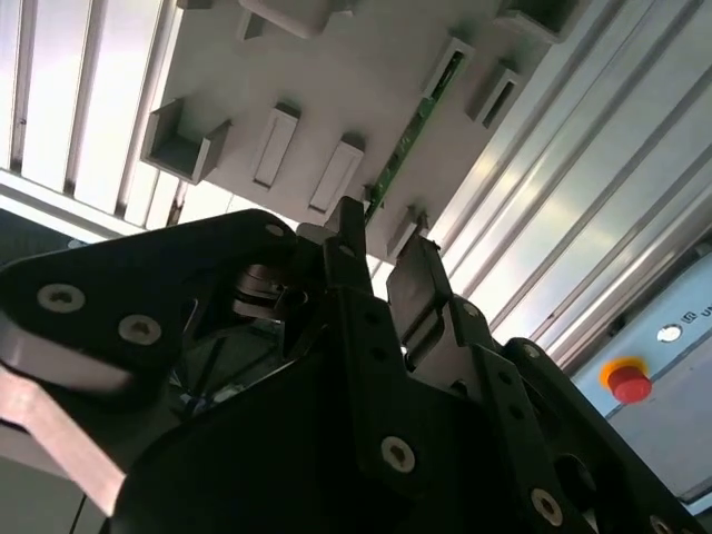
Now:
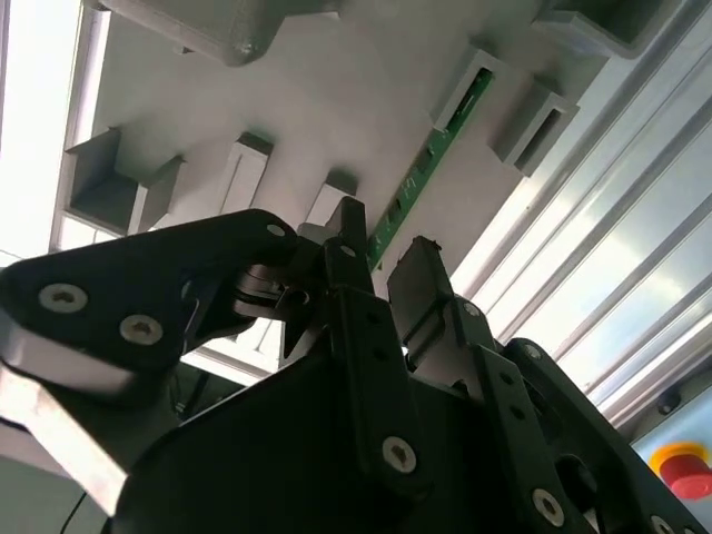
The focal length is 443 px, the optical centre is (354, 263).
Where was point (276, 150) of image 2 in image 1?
[303, 117]
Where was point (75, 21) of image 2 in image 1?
[154, 14]
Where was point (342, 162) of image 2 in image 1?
[353, 127]
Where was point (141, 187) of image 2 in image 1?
[206, 140]
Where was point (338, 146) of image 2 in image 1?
[351, 112]
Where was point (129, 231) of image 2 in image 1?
[192, 177]
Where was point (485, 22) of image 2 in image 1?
[460, 19]
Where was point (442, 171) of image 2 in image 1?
[429, 133]
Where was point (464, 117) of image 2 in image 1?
[444, 87]
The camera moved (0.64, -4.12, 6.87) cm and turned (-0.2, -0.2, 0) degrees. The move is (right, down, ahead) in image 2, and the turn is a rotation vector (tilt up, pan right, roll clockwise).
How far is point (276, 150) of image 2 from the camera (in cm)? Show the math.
In image 1: (303, 117)
Lens distortion: small
Corrected for the turn = (303, 117) rotated by (0.2, 0.2, 0) degrees = (305, 115)
Disparity in y = 115 - 150 = -35 px
Pixels from centre = 115 - 263 = -148 px
Depth = (focal length * move down - pixels from centre * move ahead) / disparity = (443 * (-4.12) - (-148) * 6.87) / (-35) = (-1825.16 - (-1016.76)) / (-35) = -808.4 / (-35) = 23.1 cm
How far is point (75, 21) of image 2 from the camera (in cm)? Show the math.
In image 1: (154, 14)
Lens distortion: small
Corrected for the turn = (154, 14) rotated by (0.2, 0.2, 0) degrees = (155, 12)
Disparity in x = 155 - 75 = 80 px
Pixels from centre = 155 - 354 = -199 px
Depth = (focal length * move right - pixels from centre * move ahead) / disparity = (443 * 0.64 - (-199) * 6.87) / 80 = (283.52 - (-1367.13)) / 80 = 1650.65 / 80 = 20.6 cm
